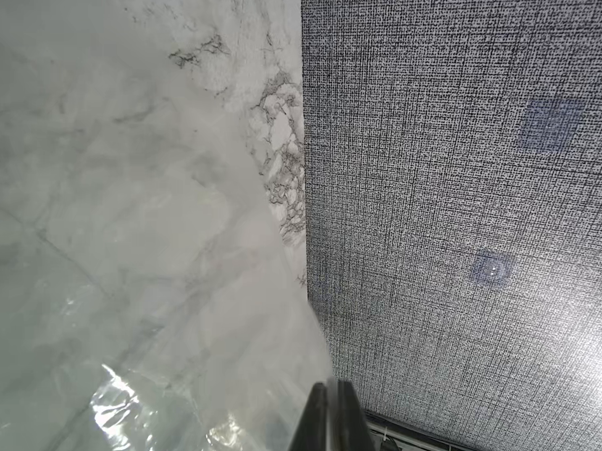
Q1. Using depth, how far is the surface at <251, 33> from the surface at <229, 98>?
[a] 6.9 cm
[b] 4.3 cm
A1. a

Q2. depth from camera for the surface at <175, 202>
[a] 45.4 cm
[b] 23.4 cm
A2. b

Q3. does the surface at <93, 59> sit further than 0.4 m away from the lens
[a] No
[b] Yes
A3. a

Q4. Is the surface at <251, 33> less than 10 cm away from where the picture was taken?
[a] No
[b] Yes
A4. a

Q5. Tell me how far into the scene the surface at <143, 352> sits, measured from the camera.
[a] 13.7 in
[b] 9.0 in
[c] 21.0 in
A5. b

